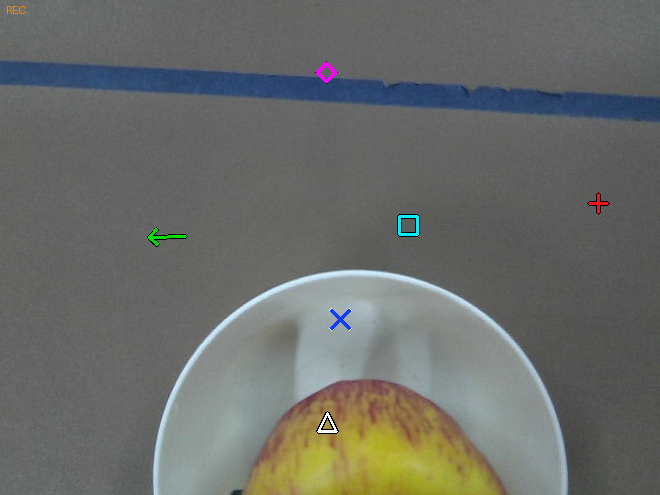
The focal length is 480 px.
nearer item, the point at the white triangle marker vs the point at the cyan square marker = The point at the white triangle marker
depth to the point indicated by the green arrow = 18.7 cm
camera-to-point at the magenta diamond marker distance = 18.6 cm
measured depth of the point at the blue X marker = 16.9 cm
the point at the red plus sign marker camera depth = 18.1 cm
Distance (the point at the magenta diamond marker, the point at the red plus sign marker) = 11.5 cm
